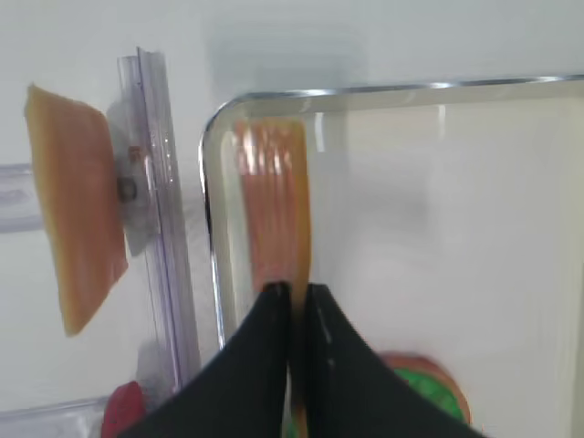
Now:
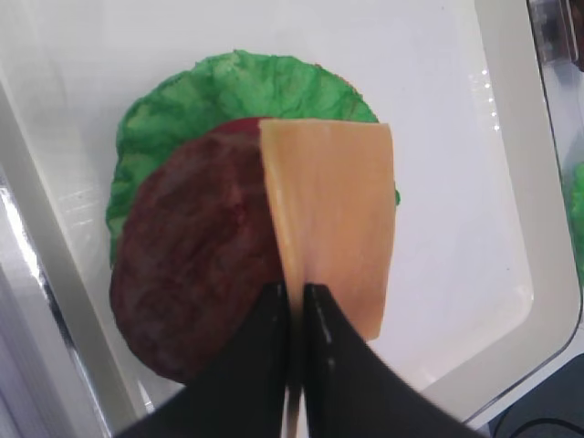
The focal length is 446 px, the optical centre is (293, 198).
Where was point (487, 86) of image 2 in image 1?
[572, 385]
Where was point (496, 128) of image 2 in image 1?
[570, 415]
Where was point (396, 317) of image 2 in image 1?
out of view
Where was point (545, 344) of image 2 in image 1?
out of view
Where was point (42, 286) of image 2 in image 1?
out of view
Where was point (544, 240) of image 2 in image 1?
out of view
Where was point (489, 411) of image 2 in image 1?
out of view
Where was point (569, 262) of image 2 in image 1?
out of view
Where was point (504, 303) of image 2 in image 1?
out of view
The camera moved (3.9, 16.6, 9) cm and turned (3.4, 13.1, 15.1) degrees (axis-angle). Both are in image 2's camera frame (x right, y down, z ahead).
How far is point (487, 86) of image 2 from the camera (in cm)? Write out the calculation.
In image 1: (572, 385)
Lens distortion: small
With the camera's turn undone = (572, 385) rotated by (-3.4, -13.1, -15.1) degrees = (488, 333)
Shift in y = 333 − 86 = 247 px
Pixels from centre = 333 − 198 = 135 px
Depth = (focal length × move down − pixels from centre × move ahead) ÷ shift = (446 × 16.6 − 135 × 9) ÷ 247 = (7403.6 − 1215) ÷ 247 = 6188.6 ÷ 247 = 25.1 cm
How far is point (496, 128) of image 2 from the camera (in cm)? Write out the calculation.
In image 1: (570, 415)
Lens distortion: small
With the camera's turn undone = (570, 415) rotated by (-3.4, -13.1, -15.1) degrees = (494, 360)
Shift in y = 360 − 128 = 232 px
Pixels from centre = 360 − 198 = 162 px
Depth = (focal length × move down − pixels from centre × move ahead) ÷ shift = (446 × 16.6 − 162 × 9) ÷ 232 = (7403.6 − 1458) ÷ 232 = 5945.6 ÷ 232 = 25.6 cm
